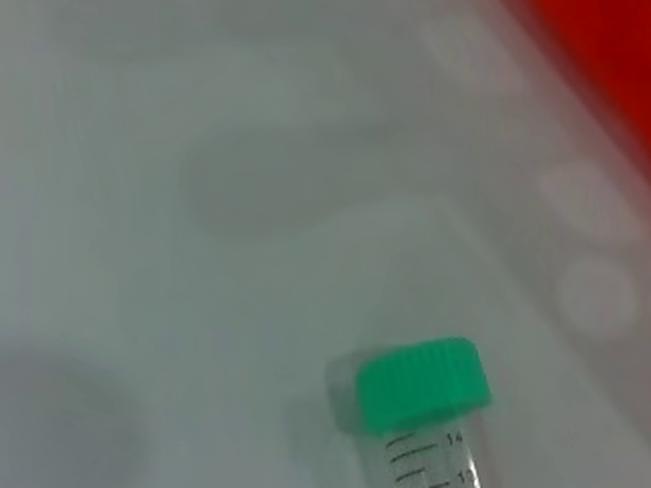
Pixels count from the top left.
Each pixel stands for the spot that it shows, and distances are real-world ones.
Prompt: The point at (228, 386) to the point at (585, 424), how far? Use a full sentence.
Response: Measured in 3D, the distance from the point at (228, 386) to the point at (585, 424) is 6.2 centimetres.

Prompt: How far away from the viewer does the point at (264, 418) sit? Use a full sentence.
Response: Looking through the camera, the point at (264, 418) is about 18.8 centimetres away.

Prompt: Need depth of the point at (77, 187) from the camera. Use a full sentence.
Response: Seen from the camera, the point at (77, 187) lies at a depth of 19.3 centimetres.

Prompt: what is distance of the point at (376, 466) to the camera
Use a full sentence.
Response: Along the camera's viewing axis, the point at (376, 466) is 19.1 centimetres out.

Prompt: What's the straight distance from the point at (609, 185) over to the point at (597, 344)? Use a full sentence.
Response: The real-world distance between the point at (609, 185) and the point at (597, 344) is approximately 3.1 centimetres.

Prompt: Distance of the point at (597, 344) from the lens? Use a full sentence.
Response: The z-distance from the camera to the point at (597, 344) is 21.4 centimetres.

